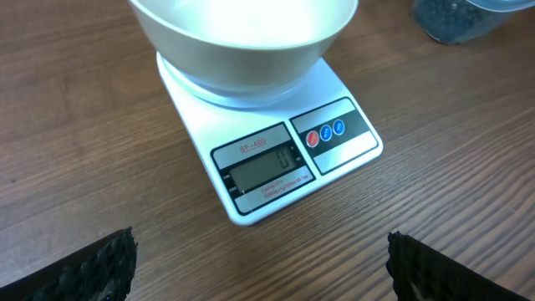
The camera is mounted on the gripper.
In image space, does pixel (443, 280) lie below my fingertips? yes
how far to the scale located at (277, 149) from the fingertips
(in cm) 13.1
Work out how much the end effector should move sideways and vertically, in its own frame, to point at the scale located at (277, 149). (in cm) right: 0.9; down: 2.4
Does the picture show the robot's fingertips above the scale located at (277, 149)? no
